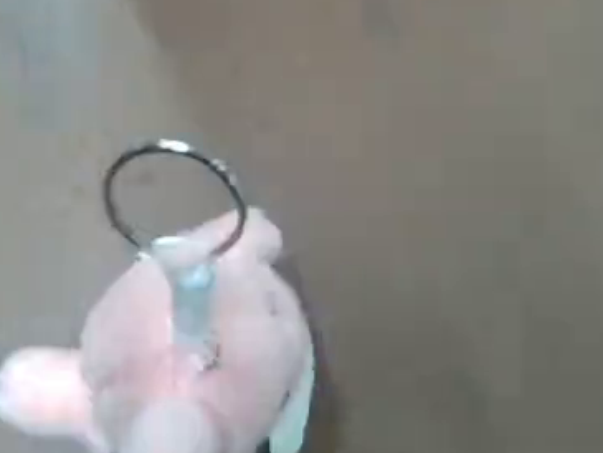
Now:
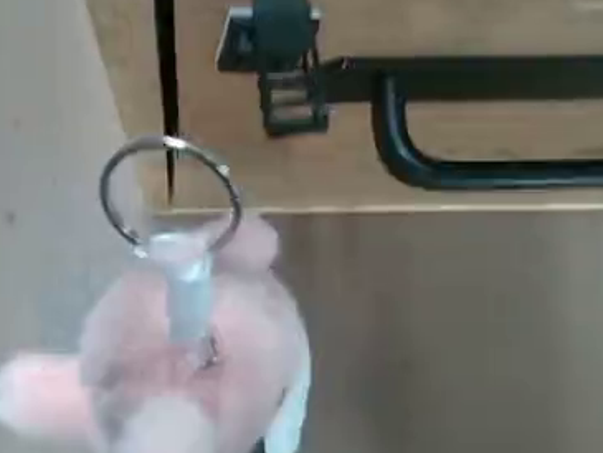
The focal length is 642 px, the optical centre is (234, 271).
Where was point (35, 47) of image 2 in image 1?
out of view
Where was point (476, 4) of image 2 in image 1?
out of view
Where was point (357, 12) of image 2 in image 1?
out of view
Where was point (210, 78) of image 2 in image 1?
out of view
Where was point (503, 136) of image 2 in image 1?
out of view
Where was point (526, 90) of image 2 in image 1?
out of view
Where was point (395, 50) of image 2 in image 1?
out of view
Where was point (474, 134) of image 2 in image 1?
out of view
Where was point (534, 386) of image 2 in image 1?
out of view
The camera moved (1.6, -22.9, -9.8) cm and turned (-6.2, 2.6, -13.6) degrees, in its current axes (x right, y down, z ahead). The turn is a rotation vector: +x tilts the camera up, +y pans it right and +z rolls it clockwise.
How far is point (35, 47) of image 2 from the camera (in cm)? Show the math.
Same point in image 1: out of view, so can't triangulate
Depth ≈ 43.2 cm
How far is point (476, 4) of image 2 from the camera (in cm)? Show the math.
Same point in image 1: out of view, so can't triangulate
Depth ≈ 14.4 cm
